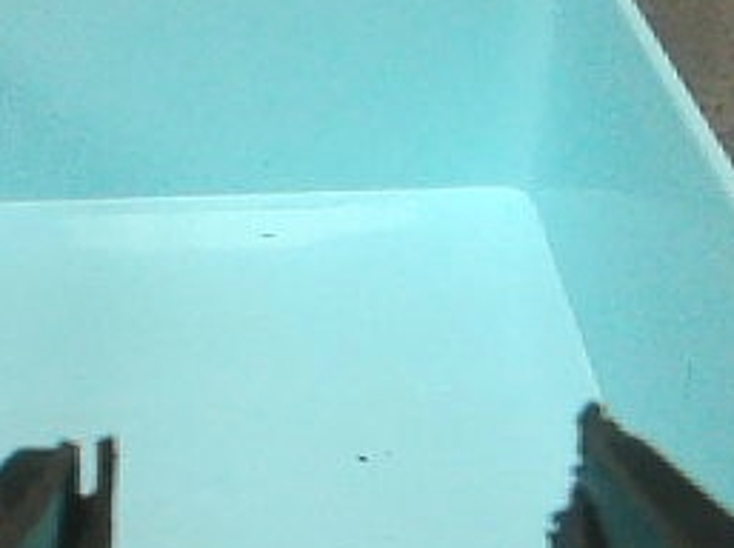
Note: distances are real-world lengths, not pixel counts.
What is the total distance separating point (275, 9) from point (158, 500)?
0.17 m

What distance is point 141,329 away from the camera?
0.43m

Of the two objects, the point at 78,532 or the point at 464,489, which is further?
the point at 464,489

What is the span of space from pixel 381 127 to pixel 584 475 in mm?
368

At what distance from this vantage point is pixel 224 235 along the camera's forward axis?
1.538 ft

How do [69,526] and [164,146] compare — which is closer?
[69,526]

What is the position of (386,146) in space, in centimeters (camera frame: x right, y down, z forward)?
(0.7, -4.4, 48.1)

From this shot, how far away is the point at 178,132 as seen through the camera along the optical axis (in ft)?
1.55

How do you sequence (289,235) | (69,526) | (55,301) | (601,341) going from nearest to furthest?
(69,526) → (601,341) → (55,301) → (289,235)

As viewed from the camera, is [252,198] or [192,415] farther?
[252,198]

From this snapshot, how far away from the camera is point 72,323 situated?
1.403ft

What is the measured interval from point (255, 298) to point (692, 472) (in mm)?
164

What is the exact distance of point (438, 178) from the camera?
490 mm

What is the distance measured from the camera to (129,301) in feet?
1.44

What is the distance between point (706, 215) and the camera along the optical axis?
12.17 inches

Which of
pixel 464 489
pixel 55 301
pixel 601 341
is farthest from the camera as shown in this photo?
pixel 55 301

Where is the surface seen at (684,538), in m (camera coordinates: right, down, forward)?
(0.021, 0.018, 0.096)

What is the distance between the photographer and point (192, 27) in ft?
1.48

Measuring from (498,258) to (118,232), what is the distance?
0.13 metres

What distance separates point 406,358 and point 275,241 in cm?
7.5

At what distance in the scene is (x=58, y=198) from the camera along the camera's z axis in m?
0.48

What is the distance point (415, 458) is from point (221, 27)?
161 millimetres

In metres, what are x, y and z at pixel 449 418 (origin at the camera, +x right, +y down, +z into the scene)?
(0.023, 0.040, 0.394)
